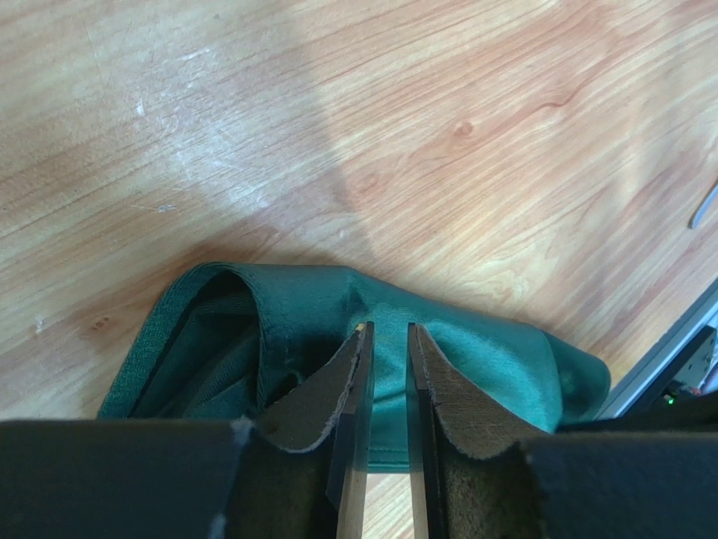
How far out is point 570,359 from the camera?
26.5 centimetres

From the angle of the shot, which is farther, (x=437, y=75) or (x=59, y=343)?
(x=437, y=75)

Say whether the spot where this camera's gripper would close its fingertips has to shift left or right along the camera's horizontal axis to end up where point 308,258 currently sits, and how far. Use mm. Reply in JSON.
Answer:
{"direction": "left", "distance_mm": 26}

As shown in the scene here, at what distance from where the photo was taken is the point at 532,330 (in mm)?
239

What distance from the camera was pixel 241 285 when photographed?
146 mm

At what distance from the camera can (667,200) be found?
302mm

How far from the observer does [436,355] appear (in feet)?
0.371

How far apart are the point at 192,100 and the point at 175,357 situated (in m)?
0.070

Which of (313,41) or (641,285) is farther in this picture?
(641,285)

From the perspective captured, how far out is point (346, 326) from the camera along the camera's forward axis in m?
0.158

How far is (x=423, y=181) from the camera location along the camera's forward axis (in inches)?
6.98

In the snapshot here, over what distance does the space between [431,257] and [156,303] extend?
4.05 inches

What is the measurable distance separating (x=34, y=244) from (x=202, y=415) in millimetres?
61

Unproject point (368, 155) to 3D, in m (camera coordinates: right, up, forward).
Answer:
(0.003, 0.037, 0.160)

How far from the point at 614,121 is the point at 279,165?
18.2 cm

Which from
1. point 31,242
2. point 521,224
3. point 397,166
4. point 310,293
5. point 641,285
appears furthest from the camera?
point 641,285

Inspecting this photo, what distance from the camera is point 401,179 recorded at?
0.561 ft

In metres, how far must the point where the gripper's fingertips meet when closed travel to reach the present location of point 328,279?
0.027

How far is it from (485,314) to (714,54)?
0.699 feet

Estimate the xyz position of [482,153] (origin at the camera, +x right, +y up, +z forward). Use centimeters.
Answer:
(4.9, 4.6, 19.0)

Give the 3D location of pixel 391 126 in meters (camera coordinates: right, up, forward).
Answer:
(0.011, 0.047, 0.161)

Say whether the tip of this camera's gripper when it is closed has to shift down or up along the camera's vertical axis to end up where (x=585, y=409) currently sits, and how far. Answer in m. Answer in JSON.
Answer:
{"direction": "down", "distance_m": 0.063}

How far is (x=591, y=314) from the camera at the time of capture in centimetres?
29.8

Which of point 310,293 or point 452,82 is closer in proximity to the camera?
point 310,293

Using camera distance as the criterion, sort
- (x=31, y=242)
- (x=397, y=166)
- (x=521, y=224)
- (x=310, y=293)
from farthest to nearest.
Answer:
(x=521, y=224) → (x=397, y=166) → (x=310, y=293) → (x=31, y=242)

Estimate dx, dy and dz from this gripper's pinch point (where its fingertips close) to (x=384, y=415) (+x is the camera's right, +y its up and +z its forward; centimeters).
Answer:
(0.0, -3.7, 4.2)

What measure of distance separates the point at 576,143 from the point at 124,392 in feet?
0.687
